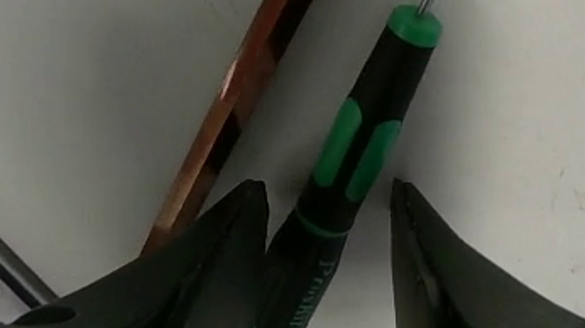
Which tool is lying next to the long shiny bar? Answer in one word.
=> Screwdriver
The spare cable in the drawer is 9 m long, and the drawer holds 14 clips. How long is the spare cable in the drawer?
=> The spare cable is 9 m long.
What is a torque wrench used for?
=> Tightening bolts to a set torque
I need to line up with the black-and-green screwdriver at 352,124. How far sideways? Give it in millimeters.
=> right 6 millimeters
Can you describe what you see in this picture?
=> A black and green screwdriver lies on a pale surface between my two dark gripper fingers, with a long copper-coloured bar to its left.
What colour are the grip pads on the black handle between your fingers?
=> The grip pads are green.
